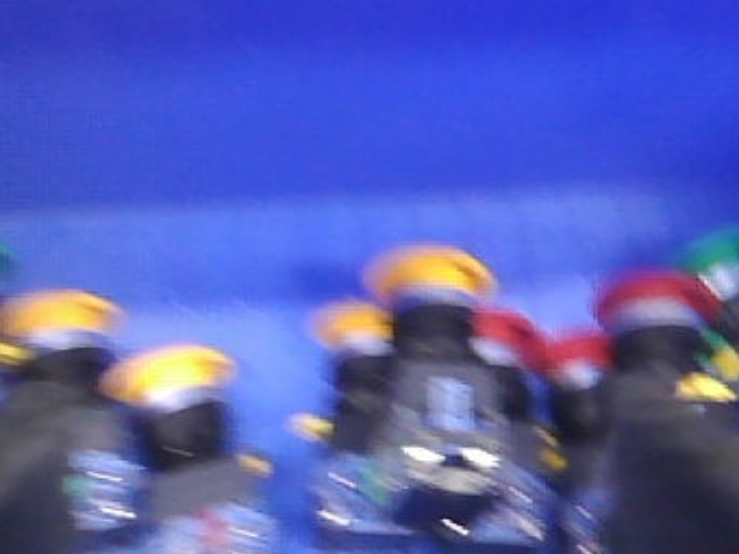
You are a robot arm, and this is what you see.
lens-to-pixel 514,374 distance (cm): 34
viewer distance to pixel 520,157 (cm): 39
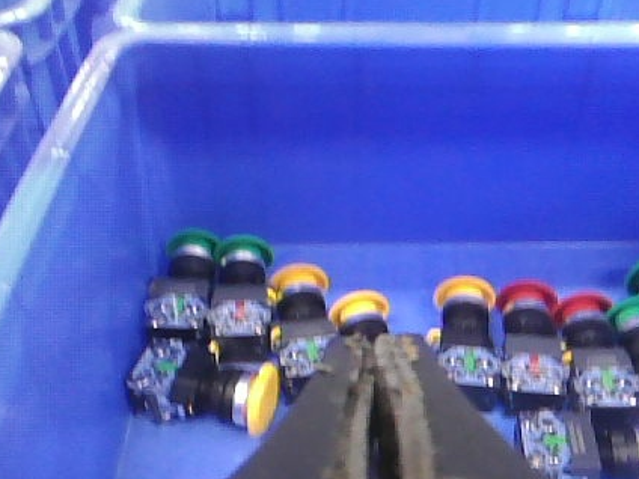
lens-to-pixel 407,470 distance (cm): 8
viewer distance to pixel 262,228 (cm): 50
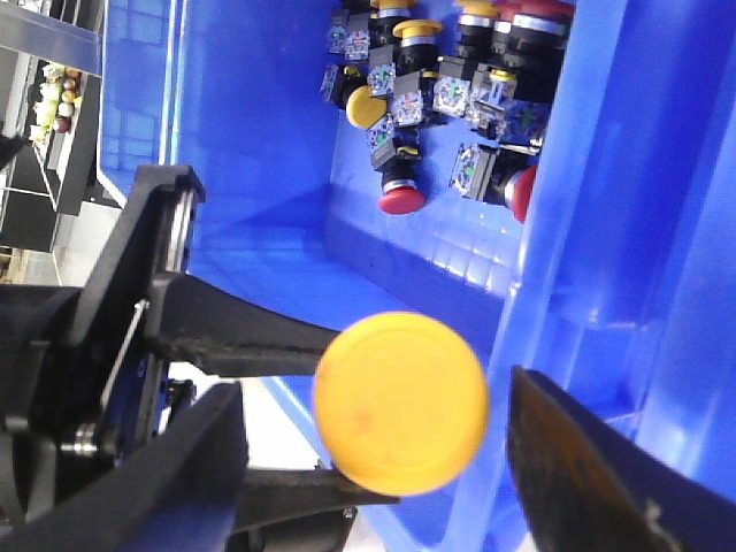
lens-to-pixel 567,452 distance (cm): 9
viewer distance to pixel 93,427 (cm): 14
